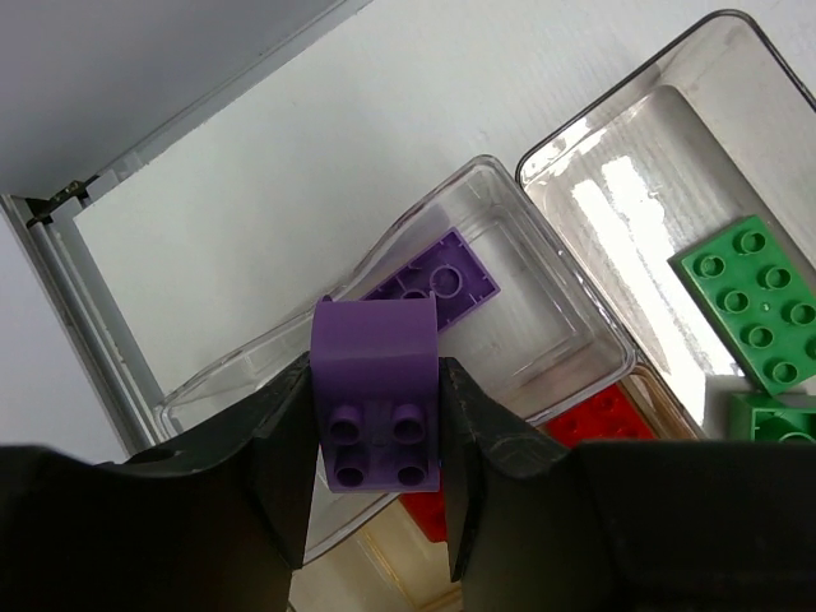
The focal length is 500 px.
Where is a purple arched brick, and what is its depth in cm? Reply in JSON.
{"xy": [375, 408], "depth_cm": 13.0}
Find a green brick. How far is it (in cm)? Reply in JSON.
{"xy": [752, 306], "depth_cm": 19.0}
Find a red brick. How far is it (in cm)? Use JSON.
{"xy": [599, 416], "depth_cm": 19.1}
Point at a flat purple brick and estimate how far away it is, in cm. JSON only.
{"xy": [432, 273], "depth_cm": 20.3}
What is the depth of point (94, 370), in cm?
27.6
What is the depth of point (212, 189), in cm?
24.9
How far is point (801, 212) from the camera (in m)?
0.19
